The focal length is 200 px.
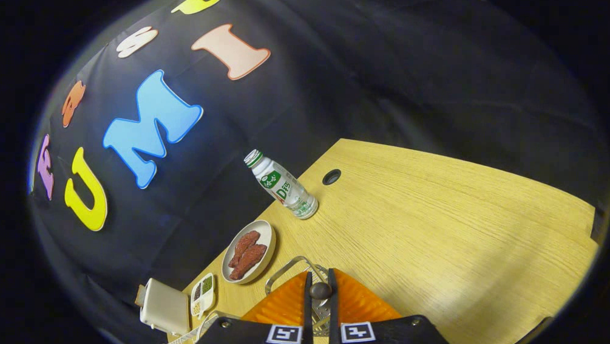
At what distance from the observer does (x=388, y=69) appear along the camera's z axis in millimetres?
476

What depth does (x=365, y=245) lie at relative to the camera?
26.7 centimetres

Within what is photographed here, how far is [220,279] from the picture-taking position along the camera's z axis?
46.1 cm

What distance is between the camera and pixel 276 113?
60.7 centimetres

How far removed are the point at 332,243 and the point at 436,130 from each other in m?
0.474

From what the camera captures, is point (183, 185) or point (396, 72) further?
point (183, 185)

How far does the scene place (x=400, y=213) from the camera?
0.270m

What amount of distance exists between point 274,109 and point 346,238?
0.491 metres

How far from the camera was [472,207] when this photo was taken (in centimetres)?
18.4

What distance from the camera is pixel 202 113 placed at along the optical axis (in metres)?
0.538

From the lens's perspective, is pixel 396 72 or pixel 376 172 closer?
pixel 376 172

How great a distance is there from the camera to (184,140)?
536 millimetres

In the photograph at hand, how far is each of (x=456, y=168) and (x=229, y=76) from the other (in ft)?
2.139

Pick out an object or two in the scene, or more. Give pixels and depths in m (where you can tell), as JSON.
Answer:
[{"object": "table", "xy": [443, 240], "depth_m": 0.183}, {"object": "basket", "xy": [322, 311]}, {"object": "compartment dish", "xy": [203, 295], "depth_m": 0.416}, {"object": "capped bottle", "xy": [283, 186], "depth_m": 0.390}]

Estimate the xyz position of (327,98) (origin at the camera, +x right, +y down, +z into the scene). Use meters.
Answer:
(0.070, -0.290, 0.632)

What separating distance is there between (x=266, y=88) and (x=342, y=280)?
62.6 centimetres

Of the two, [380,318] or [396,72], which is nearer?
[380,318]

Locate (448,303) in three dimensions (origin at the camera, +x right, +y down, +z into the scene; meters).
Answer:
(0.143, 0.148, 0.116)
